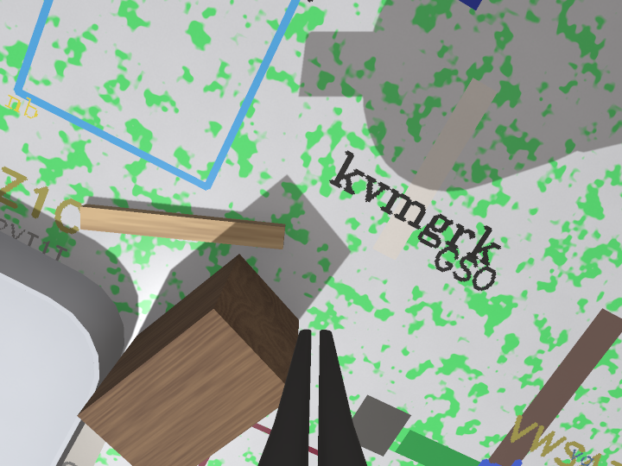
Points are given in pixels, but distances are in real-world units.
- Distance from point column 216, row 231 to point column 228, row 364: 0.061 meters
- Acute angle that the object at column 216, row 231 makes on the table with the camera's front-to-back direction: 83°
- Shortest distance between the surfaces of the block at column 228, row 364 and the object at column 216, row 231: 0.006 meters
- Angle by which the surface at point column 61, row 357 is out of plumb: 90°
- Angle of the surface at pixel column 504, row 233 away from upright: 90°
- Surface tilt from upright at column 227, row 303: 0°
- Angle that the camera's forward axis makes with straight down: 15°
